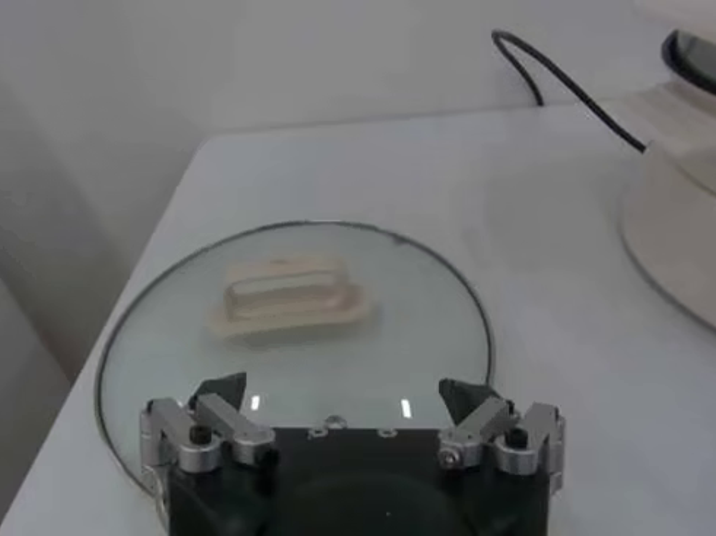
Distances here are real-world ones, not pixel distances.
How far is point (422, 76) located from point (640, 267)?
0.359m

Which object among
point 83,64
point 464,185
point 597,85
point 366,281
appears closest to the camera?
point 366,281

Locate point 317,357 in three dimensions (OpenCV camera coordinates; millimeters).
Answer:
(-29, 62, 334)

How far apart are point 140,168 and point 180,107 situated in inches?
4.58

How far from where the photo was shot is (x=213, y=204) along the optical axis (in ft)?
1.650

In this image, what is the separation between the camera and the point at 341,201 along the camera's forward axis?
0.494 metres

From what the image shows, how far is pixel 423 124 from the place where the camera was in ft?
2.064

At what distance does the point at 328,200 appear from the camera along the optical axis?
1.634 feet

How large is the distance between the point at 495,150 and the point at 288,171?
238 millimetres

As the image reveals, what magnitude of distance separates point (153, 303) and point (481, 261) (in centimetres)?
27.5

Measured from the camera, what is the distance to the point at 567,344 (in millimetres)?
339

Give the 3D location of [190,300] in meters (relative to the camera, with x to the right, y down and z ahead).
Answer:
(-0.137, 0.027, 0.380)

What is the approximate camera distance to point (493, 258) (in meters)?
0.414

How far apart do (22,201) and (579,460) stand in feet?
2.598

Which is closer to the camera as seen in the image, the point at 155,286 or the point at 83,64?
the point at 155,286

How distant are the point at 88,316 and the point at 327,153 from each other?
1.916 feet

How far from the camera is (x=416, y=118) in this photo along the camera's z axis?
64.3 cm

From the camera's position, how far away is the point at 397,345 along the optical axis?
340 millimetres

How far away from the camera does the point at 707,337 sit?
1.111 feet

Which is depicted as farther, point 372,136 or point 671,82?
point 372,136

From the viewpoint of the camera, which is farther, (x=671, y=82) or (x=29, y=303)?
(x=29, y=303)

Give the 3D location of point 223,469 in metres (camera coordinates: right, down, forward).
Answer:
(-0.042, 0.063, 0.145)

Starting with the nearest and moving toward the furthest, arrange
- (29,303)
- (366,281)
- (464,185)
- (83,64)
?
(366,281), (464,185), (83,64), (29,303)
